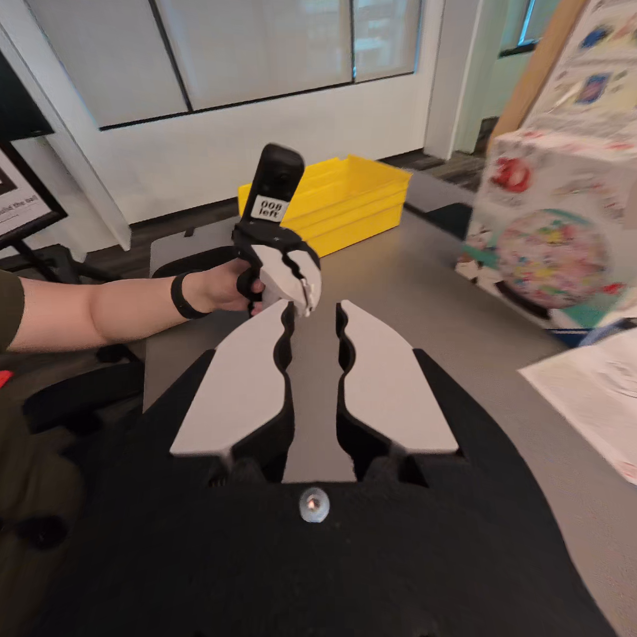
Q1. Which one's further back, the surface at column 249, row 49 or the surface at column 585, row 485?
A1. The surface at column 249, row 49

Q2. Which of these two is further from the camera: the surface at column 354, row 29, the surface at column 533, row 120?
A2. The surface at column 354, row 29

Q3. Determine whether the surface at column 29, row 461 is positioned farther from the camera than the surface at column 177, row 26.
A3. No

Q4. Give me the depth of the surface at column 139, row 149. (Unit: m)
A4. ~2.21 m

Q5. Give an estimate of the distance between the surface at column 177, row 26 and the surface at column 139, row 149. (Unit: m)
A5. ~0.90 m

